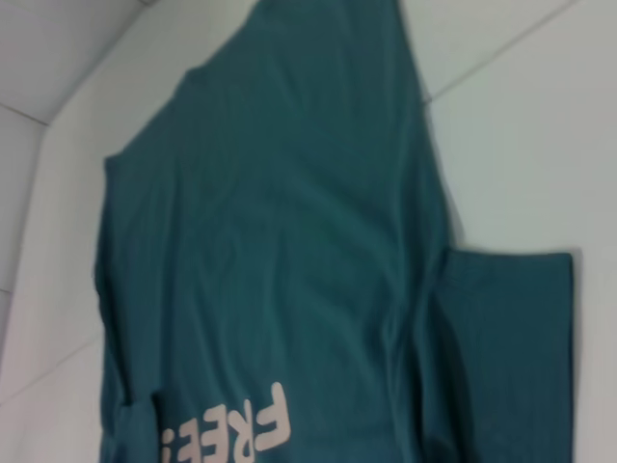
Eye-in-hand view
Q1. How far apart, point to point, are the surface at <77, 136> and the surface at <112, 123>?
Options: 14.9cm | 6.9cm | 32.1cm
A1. 14.9cm

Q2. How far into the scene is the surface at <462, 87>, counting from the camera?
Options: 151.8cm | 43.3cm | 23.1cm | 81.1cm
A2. 43.3cm

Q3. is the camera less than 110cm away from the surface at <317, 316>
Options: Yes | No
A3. Yes

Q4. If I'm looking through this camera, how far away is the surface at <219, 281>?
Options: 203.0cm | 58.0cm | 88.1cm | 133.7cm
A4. 58.0cm

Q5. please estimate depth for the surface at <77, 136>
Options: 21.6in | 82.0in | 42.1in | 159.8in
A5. 42.1in

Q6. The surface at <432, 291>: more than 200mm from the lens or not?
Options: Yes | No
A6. Yes

